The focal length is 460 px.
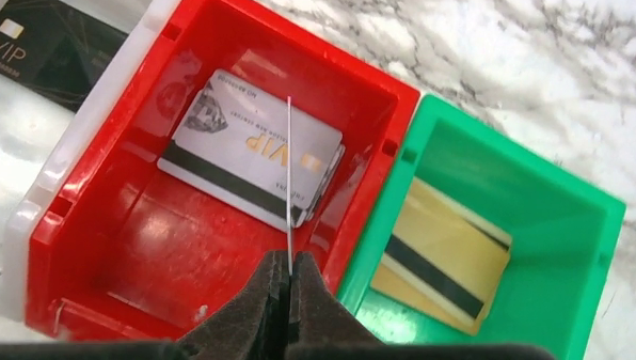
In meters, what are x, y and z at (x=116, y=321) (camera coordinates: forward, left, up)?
(0.207, 0.092, -0.065)

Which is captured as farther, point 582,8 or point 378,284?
point 582,8

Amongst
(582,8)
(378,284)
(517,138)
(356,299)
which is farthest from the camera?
(582,8)

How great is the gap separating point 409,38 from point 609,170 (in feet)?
0.567

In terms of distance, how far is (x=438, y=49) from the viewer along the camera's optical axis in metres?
0.328

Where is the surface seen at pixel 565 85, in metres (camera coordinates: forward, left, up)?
(0.344, -0.181, 0.069)

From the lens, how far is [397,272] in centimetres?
27.2

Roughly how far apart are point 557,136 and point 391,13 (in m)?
0.147

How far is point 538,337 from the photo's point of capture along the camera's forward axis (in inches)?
9.10

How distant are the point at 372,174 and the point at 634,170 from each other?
242 mm

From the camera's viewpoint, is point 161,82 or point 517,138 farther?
point 517,138

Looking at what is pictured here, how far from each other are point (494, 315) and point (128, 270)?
0.210m

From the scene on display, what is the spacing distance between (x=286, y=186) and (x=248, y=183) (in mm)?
22

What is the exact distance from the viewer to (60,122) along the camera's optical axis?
0.861 ft

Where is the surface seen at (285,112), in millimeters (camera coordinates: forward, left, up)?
(279, 20, 40)

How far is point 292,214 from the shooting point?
26.7 cm

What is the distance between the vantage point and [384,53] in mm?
319

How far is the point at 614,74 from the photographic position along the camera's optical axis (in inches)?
14.03

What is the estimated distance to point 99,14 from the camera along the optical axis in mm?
275

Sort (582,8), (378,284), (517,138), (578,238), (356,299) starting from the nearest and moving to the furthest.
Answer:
1. (356,299)
2. (578,238)
3. (378,284)
4. (517,138)
5. (582,8)

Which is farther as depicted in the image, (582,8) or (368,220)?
(582,8)

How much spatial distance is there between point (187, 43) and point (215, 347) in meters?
0.176

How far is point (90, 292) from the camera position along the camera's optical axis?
0.755 feet
